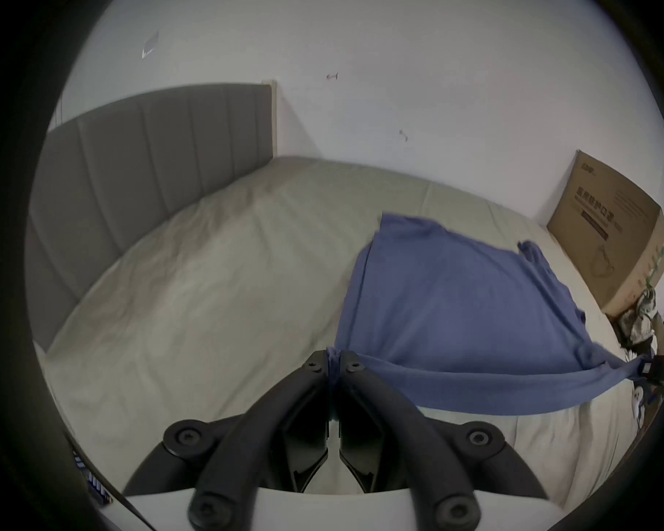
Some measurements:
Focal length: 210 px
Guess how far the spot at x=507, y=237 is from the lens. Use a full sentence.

The distance from the camera to the spot at x=507, y=237 is 0.502 metres.

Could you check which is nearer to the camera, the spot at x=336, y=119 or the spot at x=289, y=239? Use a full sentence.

In the comparison between the spot at x=336, y=119 and the spot at x=289, y=239, the closer to the camera is the spot at x=289, y=239.

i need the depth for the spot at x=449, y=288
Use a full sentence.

The depth of the spot at x=449, y=288 is 0.294 metres.

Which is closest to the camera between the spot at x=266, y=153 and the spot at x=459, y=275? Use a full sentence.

Out of the spot at x=266, y=153 and the spot at x=459, y=275, closest to the camera is the spot at x=459, y=275.

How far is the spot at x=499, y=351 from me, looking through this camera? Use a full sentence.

The range from the camera to the spot at x=499, y=351 is 0.208 metres.

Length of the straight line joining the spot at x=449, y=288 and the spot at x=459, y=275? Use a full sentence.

In the real scene, the spot at x=449, y=288 and the spot at x=459, y=275 are separated by 0.049 metres, point to point.

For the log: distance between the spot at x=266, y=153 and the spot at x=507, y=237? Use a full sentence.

A straight line from the spot at x=266, y=153 to the spot at x=507, y=237 would be 0.994 metres long.

